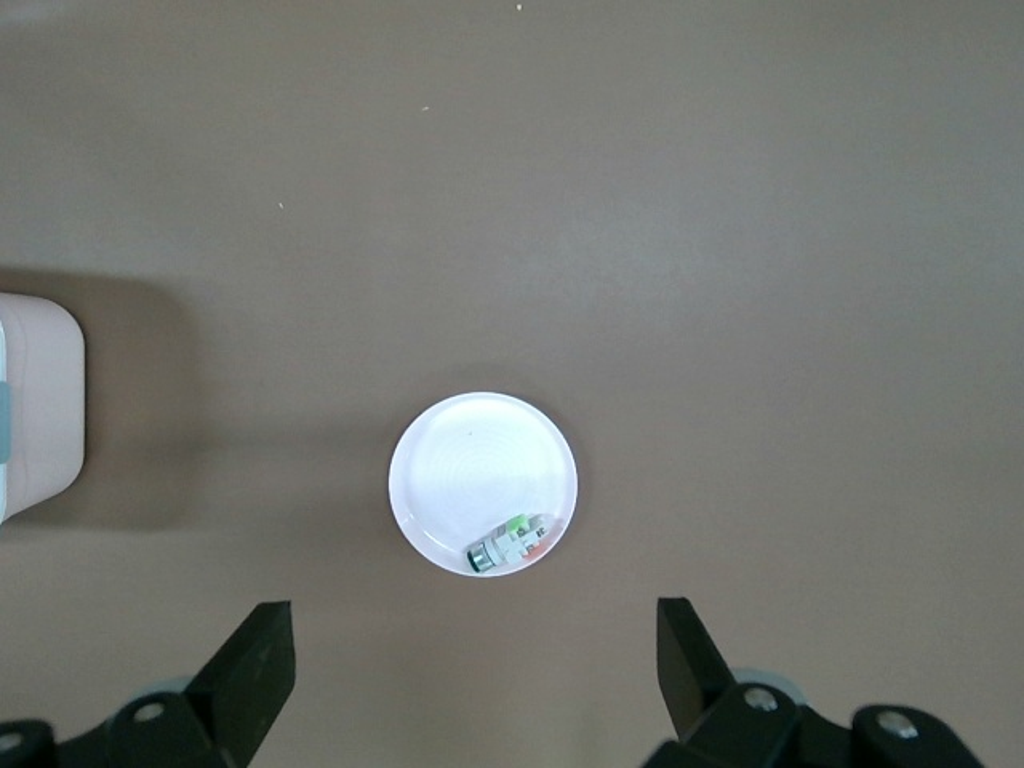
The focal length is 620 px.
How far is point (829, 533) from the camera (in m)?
0.623
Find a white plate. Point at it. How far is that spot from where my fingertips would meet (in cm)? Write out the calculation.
Where the fingertips would meet: pixel (474, 612), depth ≈ 16.4 cm
White plate: pixel (482, 460), depth ≈ 61.5 cm
Ahead = object depth - fingertip depth = 61.5 - 16.4 = 45.1 cm
Right of the fingertips ≈ -2.2 cm
Down from the fingertips ≈ 1.3 cm
Total distance = √(ahead² + right² + down²) = √(45.1² + (-2.2)² + 1.3²) = 45.2 cm
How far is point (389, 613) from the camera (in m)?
0.634
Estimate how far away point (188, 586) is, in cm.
63.2
